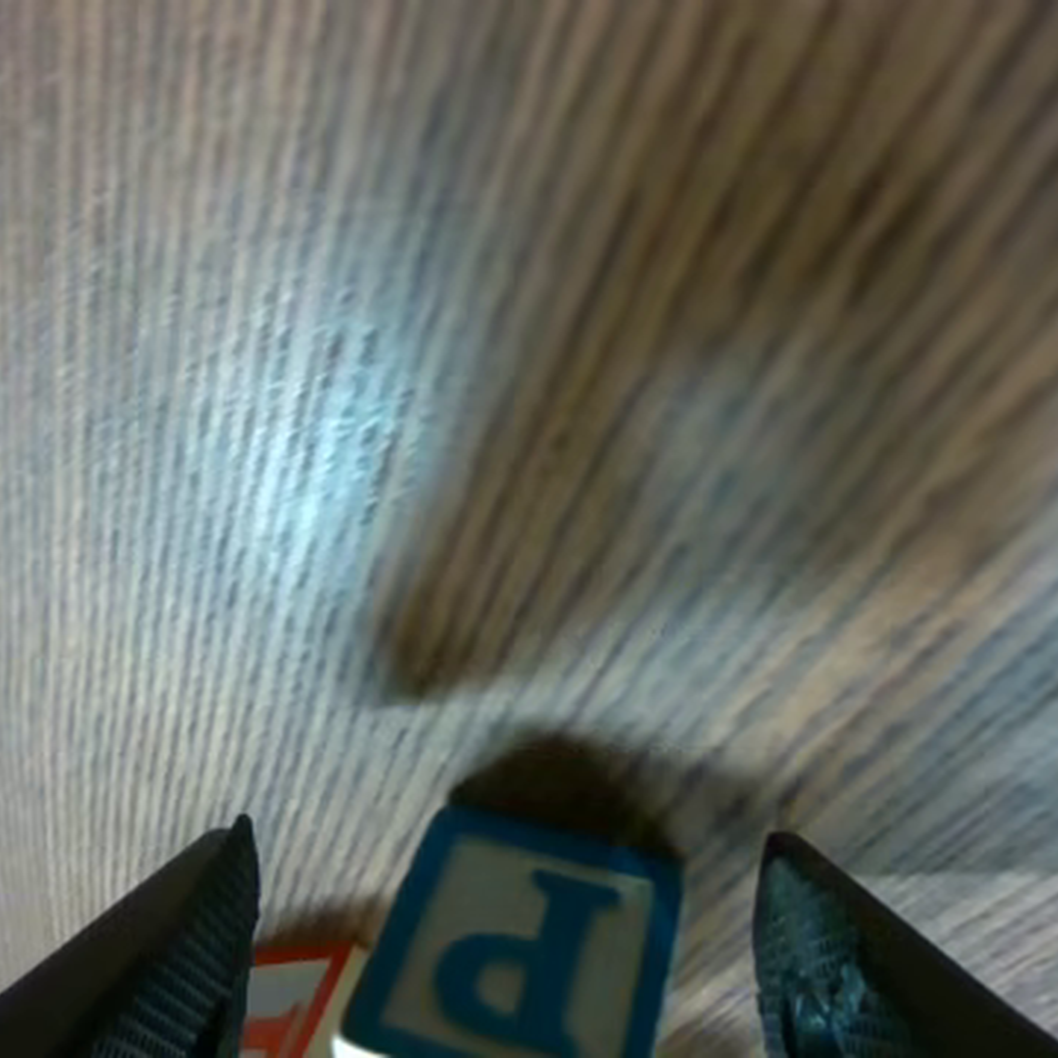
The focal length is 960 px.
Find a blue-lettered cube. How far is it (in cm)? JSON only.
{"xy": [518, 968], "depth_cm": 9.6}
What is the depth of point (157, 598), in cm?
10.7
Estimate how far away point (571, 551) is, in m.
0.084
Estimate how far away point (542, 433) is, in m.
0.078
